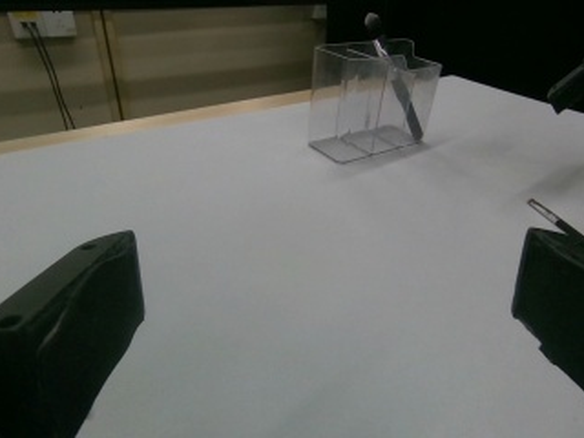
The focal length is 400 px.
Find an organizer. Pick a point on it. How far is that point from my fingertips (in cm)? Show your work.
Where the fingertips would meet: at (322, 245), depth ≈ 11.4 cm
Organizer: at (373, 88), depth ≈ 36.4 cm
Forward = object depth − fingertip depth = 36.4 − 11.4 = 25.0 cm
Right of the fingertips ≈ 6.8 cm
Down from the fingertips ≈ -12.8 cm
Straight-line distance = √(forward² + right² + down²) = √(25.0² + 6.8² + (-12.8)²) = 28.9 cm
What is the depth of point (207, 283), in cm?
24.6
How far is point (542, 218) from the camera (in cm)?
33.1
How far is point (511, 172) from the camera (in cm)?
40.0
